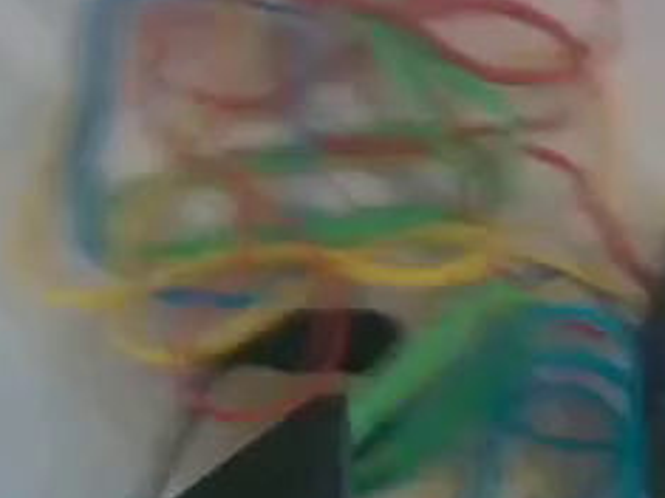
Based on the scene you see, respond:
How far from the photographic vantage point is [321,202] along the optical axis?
0.611ft

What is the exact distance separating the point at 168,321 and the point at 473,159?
0.228 ft

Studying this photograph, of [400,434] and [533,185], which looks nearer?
[400,434]

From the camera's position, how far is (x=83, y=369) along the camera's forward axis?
18.1 centimetres

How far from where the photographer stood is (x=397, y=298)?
16.8 centimetres

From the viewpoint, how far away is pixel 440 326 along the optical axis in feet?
0.54

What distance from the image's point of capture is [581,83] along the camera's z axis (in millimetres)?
193

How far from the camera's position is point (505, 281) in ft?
0.57

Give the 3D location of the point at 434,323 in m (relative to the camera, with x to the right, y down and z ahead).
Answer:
(0.019, 0.014, 0.166)

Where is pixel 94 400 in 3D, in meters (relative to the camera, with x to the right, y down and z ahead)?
(-0.046, 0.030, 0.181)

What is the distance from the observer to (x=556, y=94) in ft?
0.63

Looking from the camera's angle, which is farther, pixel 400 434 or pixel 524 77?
pixel 524 77

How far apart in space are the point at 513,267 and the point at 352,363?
0.04 metres

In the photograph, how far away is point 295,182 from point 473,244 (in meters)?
0.04

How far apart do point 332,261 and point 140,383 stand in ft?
0.15

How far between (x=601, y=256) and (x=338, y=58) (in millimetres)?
68

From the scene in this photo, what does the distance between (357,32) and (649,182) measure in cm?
6.9

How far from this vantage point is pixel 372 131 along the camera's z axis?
18.8cm

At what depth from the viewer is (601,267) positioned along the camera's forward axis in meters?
0.19

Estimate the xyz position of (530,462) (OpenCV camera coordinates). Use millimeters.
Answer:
(40, 43, 183)
